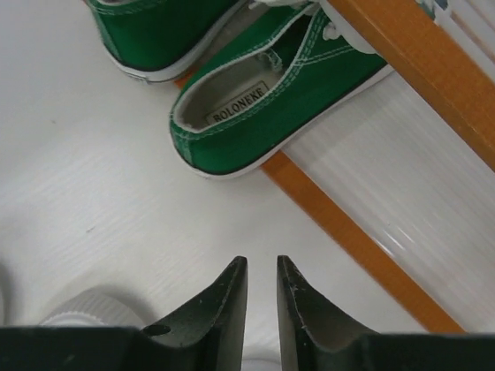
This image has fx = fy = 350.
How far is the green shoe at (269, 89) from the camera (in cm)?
20.8
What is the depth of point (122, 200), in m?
0.261
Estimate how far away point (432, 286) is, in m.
0.287
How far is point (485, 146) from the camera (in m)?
0.131
